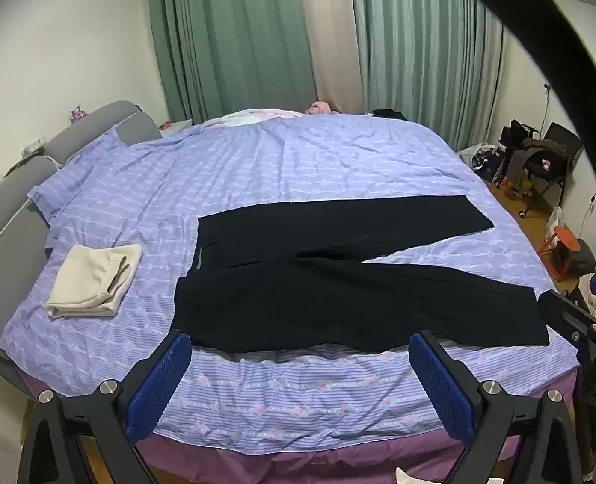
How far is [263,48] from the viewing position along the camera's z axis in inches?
71.19

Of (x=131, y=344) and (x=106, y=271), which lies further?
(x=106, y=271)

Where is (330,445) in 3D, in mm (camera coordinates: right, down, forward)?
(57, 357, 358)

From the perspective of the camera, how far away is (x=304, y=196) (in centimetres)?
83.2

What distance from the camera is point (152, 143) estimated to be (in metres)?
1.22

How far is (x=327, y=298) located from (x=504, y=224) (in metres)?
0.72

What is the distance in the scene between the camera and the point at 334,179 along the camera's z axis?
2.959ft

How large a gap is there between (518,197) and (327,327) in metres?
2.43

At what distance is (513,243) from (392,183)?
0.48 metres

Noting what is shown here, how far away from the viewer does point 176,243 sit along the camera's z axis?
71.4cm

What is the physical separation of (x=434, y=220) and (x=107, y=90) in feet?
7.74

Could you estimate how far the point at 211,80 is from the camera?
1.99 m

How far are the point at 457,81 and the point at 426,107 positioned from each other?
43.4cm

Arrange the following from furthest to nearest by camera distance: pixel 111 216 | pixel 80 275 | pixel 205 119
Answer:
pixel 205 119 > pixel 111 216 > pixel 80 275

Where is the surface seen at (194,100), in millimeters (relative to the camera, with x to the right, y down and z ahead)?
(-978, -1360, 2103)

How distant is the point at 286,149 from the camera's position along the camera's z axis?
112.7 cm

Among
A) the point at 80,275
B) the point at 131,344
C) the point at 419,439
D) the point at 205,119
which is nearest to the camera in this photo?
the point at 419,439

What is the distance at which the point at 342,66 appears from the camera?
6.102 feet

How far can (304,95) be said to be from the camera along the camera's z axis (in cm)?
211.3

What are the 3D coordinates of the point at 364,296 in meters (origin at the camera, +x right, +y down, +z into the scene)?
(0.137, 0.110, 0.521)

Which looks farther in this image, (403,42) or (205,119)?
(205,119)

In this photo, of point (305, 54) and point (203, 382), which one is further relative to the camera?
point (305, 54)

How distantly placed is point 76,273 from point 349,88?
7.599ft
